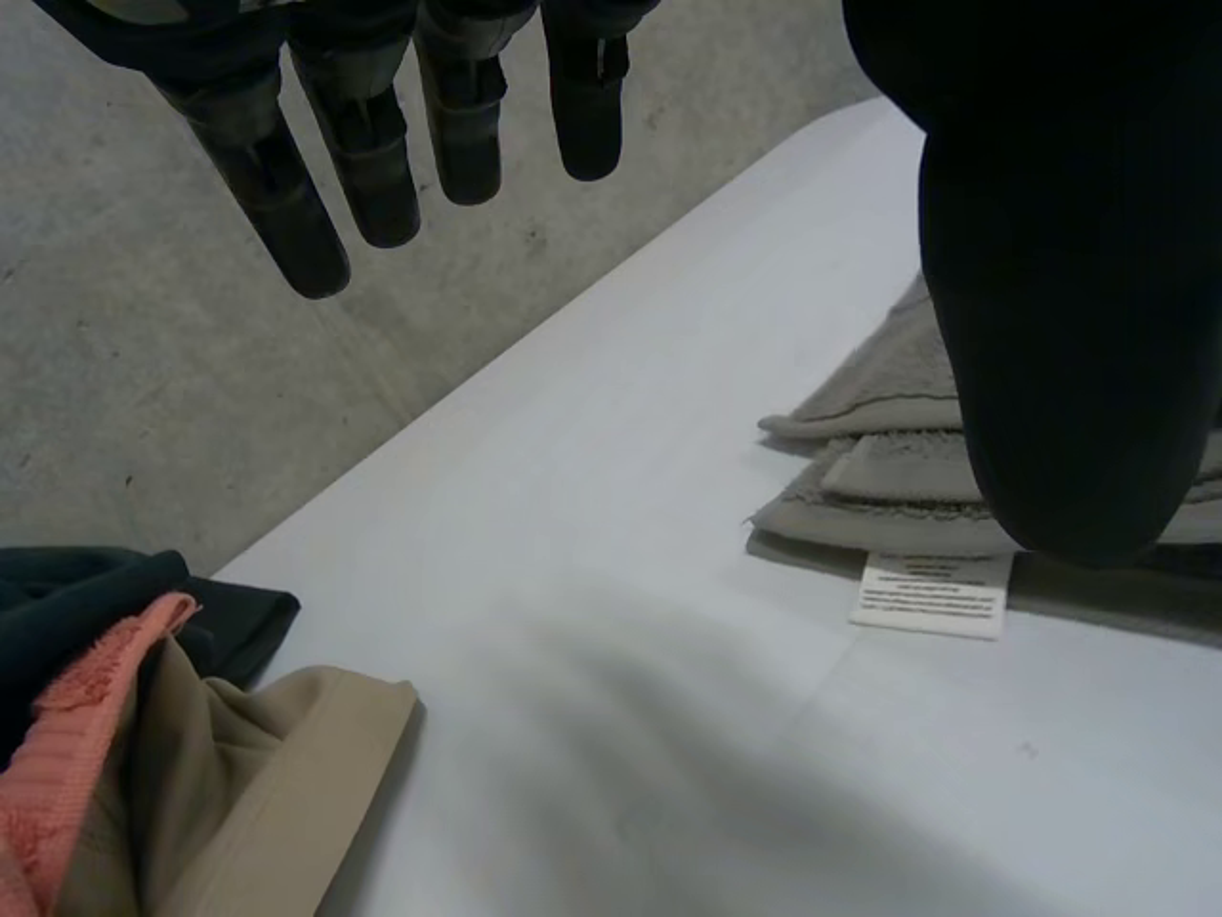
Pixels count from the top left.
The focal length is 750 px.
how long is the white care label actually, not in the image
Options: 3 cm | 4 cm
4 cm
